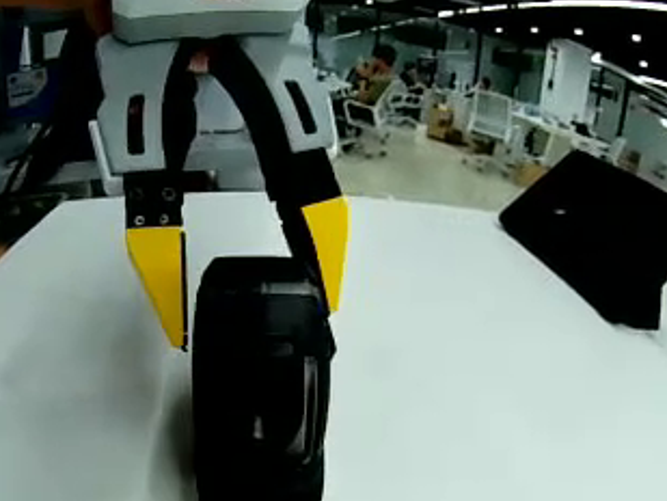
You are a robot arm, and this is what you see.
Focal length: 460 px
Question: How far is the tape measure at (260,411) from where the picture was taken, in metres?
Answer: approximately 0.134 m

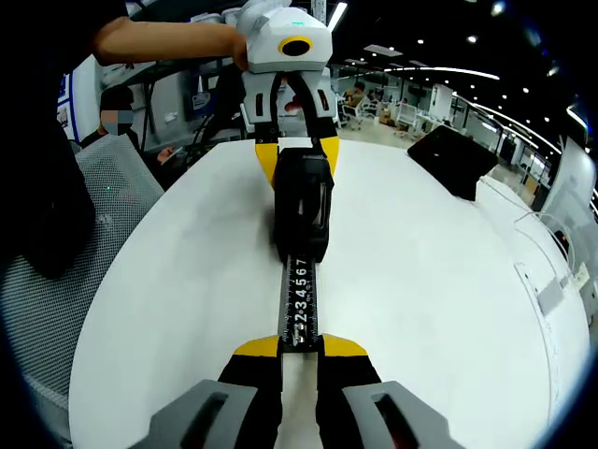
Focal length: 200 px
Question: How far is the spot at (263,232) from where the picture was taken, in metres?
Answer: approximately 0.213 m

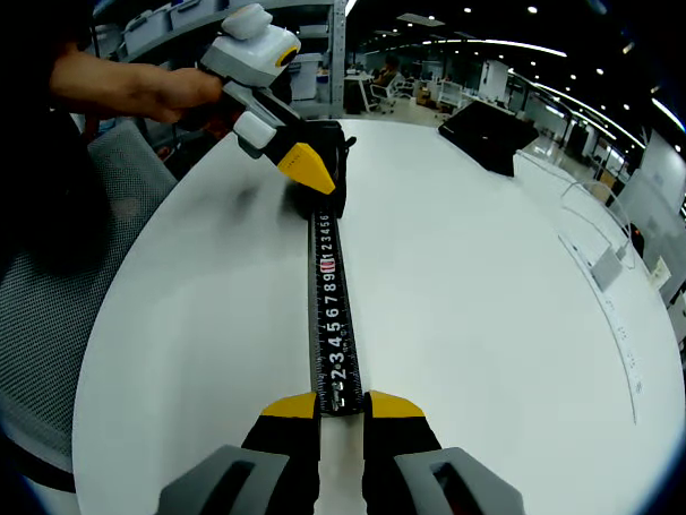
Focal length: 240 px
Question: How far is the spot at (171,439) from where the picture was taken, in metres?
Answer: approximately 0.089 m

